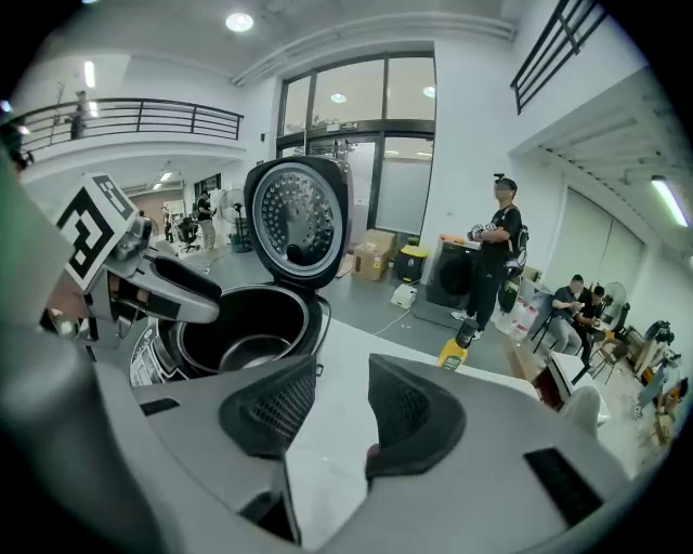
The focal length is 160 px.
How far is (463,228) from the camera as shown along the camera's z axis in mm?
2174

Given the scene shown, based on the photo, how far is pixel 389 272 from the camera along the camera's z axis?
2.890m

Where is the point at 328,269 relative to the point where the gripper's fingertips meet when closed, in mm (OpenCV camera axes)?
(-22, -60, 210)

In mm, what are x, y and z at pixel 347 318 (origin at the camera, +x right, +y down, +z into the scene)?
(38, 491, 1740)

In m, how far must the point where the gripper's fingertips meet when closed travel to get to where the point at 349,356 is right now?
0.377

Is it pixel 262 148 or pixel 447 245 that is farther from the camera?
pixel 262 148

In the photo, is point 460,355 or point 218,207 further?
point 218,207

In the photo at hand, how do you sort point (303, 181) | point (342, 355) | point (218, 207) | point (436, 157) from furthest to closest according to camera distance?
point (218, 207) → point (436, 157) → point (342, 355) → point (303, 181)

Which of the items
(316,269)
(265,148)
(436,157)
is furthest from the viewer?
(265,148)

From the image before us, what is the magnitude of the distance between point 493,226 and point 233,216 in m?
4.883

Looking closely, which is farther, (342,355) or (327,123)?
(327,123)

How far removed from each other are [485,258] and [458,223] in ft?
4.348

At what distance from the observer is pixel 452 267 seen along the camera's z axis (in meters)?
1.831

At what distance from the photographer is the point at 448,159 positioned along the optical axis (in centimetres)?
194.6

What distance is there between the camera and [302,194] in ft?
0.923

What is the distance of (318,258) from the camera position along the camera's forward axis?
1.083 ft

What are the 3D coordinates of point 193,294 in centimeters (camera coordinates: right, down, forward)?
(-15.5, 2.2, 13.3)

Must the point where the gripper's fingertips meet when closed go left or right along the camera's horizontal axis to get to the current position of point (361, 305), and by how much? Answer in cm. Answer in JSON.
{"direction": "right", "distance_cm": 22.1}

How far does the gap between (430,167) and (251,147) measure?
4.093 m

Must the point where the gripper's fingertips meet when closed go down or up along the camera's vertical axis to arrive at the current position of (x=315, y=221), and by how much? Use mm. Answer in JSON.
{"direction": "up", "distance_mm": 151}

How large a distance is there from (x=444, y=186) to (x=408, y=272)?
1479mm

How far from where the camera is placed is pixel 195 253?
323.0 cm

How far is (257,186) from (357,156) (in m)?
3.188

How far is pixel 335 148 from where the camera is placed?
2.798 m

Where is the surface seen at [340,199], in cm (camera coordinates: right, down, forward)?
(-0.5, -11.7, 24.6)

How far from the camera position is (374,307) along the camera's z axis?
1.929 meters

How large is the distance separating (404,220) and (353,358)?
288.9cm
